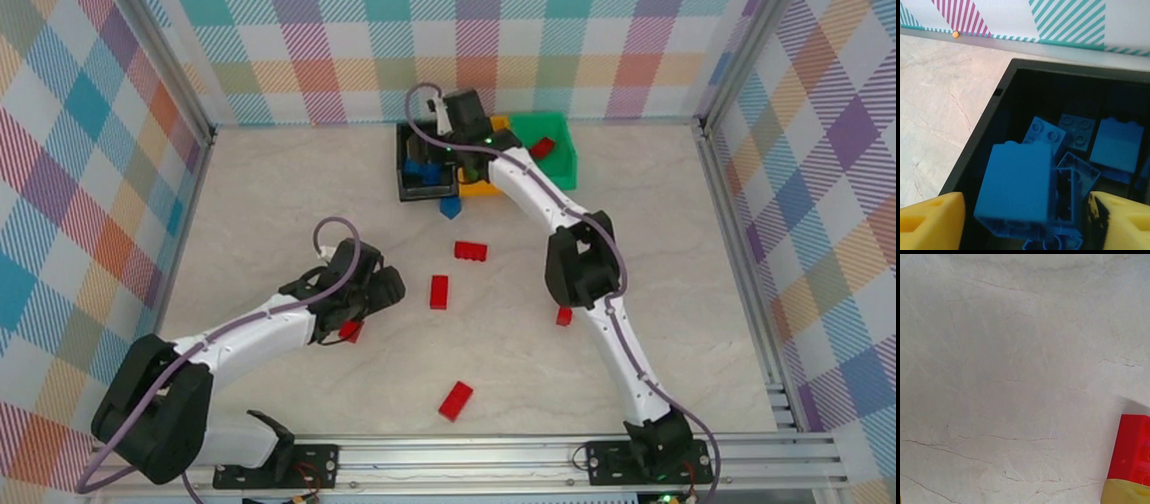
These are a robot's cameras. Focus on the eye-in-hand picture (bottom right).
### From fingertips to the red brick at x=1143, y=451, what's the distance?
11.2 cm

